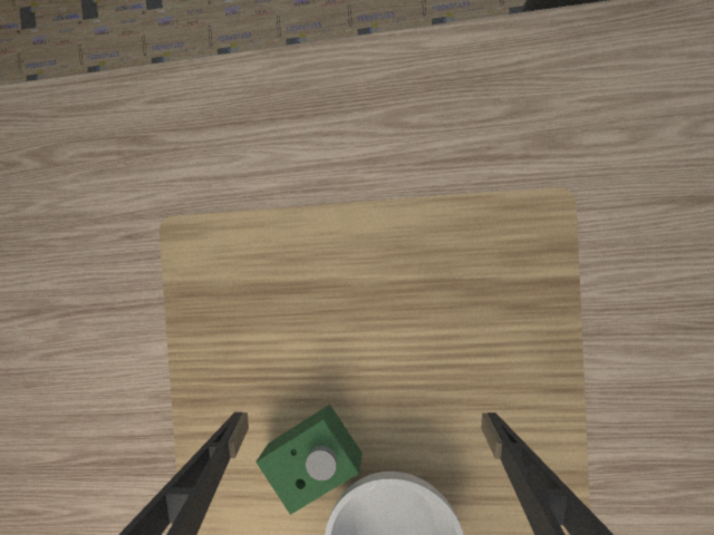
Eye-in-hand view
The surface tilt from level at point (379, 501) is 0°.
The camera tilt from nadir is 6°.
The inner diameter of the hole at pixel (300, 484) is 8 mm.
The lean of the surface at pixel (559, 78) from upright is 90°.
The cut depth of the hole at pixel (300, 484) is 8 mm.
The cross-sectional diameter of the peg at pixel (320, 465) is 22 mm.
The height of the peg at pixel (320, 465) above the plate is 7 mm.
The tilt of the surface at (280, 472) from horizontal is 0°.
